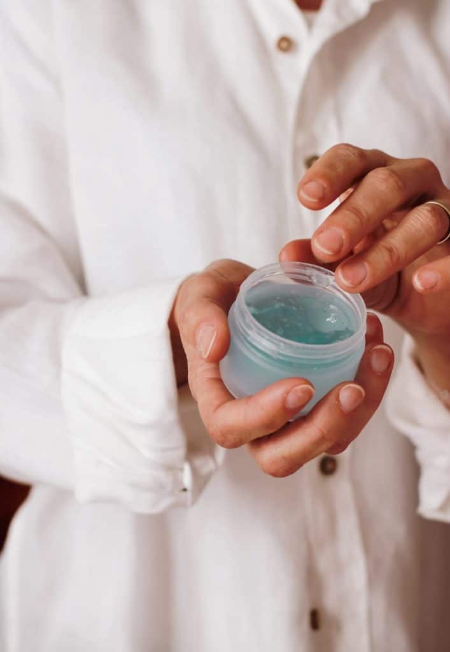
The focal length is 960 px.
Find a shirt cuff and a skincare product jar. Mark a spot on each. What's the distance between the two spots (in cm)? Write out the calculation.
Shirt cuff: pixel (128, 403), depth: about 50.5 cm
Skincare product jar: pixel (293, 331), depth: about 44.0 cm
Gap across the image: about 9.1 cm
Depth gap = 50.5 - 44.0 = 6.5 cm
Straight-line distance = sqrt(gap across the image^2 + depth gap^2) = sqrt(9.1^2 + 6.5^2) = 11.2 cm
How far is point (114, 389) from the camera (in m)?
0.510
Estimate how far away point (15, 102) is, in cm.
58.3
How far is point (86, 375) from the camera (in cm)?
52.0
